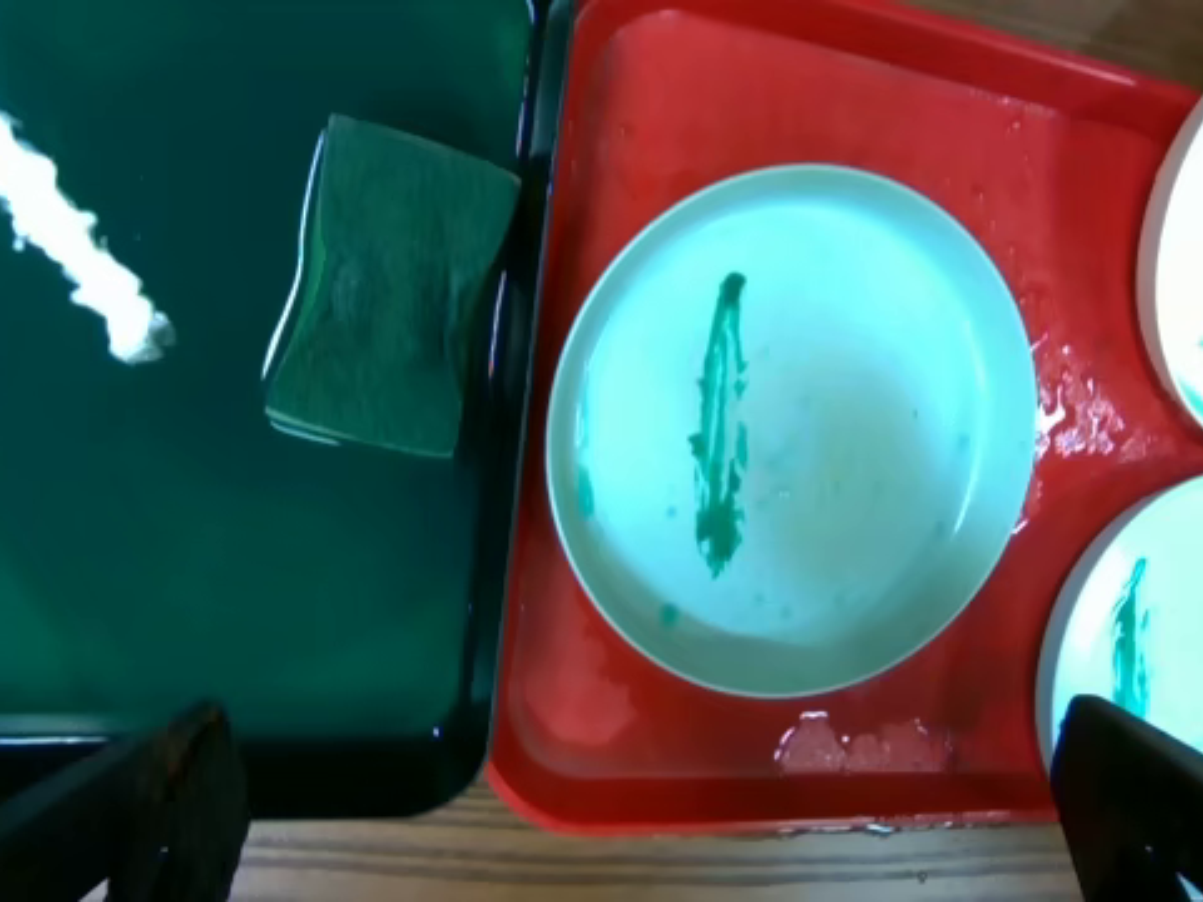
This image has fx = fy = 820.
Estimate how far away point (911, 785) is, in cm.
33.9
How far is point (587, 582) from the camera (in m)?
0.272
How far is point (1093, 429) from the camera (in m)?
0.336
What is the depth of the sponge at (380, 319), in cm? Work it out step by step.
Real size ≈ 8.6 cm
Edge pixels: (351, 440), (424, 141)
Size in the image = √((424 - 351)² + (440 - 141)²) = 308 px
Depth = focal length · real size / size in the image = 820 · 8.6 / 308 = 22.9 cm
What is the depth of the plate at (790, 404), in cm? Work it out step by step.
Real size ≈ 18.6 cm
Edge pixels: (790, 166), (790, 695)
Size in the image = 695 - 166 = 529 px
Depth = focal length · real size / size in the image = 820 · 18.6 / 529 = 28.8 cm
